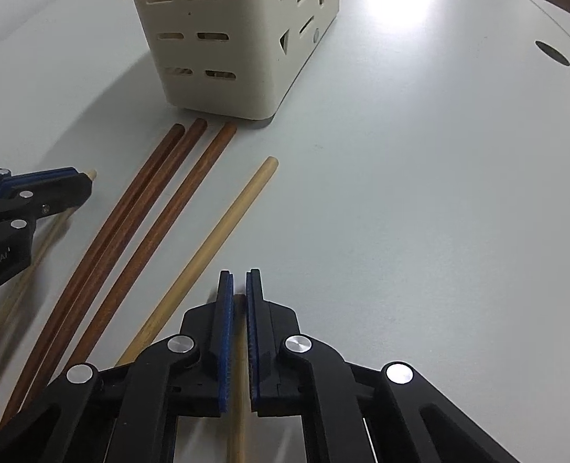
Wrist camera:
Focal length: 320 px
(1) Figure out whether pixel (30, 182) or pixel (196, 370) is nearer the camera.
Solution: Pixel (196, 370).
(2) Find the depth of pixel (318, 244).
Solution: Approx. 133 millimetres.
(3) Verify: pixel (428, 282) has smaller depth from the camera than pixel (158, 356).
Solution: No.
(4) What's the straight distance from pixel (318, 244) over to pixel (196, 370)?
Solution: Approx. 75 millimetres.
